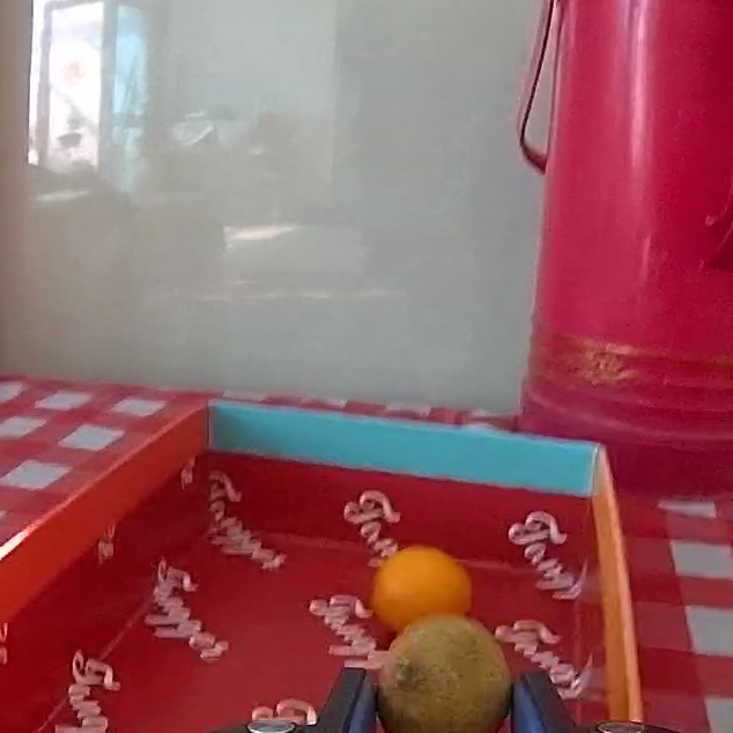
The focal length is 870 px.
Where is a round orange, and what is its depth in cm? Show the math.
Pixel: (421, 587)
Edges: (368, 600), (467, 572)
Size in the image = sqrt((467 - 368)^2 + (600 - 572)^2) = 103 px
Real size ≈ 3.5 cm
Depth = focal length * real size / size in the image = 870 * 3.5 / 103 = 29.6 cm
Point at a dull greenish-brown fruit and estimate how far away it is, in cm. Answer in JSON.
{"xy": [444, 686], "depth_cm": 12.8}
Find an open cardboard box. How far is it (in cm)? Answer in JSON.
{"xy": [43, 599], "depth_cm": 23.8}
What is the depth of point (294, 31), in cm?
53.3
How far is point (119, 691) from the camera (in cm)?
25.8
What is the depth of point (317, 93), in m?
0.55
